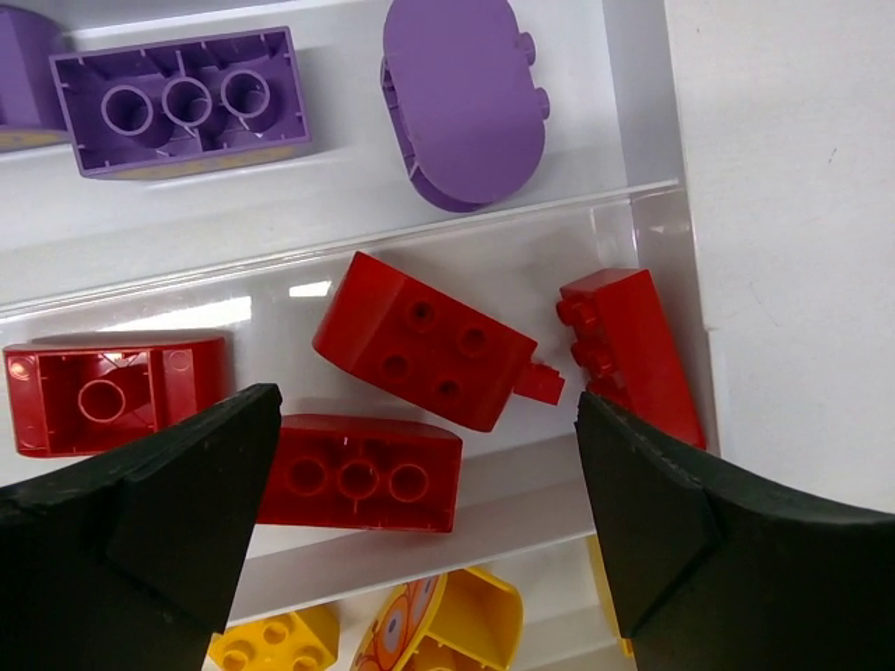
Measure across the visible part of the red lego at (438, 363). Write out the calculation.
Real size ≈ 3.1 cm
Opposite edges: (418, 404), (467, 306)
Size in pixels = √((467 - 418)² + (404 - 306)²) = 110 px
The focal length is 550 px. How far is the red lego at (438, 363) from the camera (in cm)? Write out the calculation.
Depth = focal length · real size / size in pixels = 550 · 3.1 / 110 = 15.5 cm
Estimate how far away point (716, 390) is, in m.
0.170
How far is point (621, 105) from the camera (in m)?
0.186
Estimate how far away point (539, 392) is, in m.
0.184
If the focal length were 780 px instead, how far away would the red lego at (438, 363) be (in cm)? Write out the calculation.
Depth = focal length · real size / size in pixels = 780 · 3.1 / 110 = 22.0 cm
